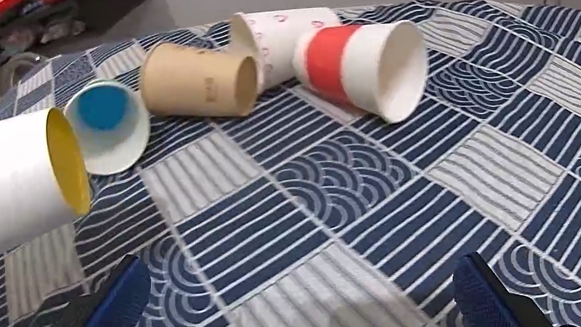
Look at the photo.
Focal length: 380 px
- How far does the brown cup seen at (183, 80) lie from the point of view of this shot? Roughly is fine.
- The brown cup seen at (183, 80) is at a depth of 29 centimeters.
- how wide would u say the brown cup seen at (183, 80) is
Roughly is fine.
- From the image, the width of the brown cup seen at (183, 80) is estimated at 6 centimeters.
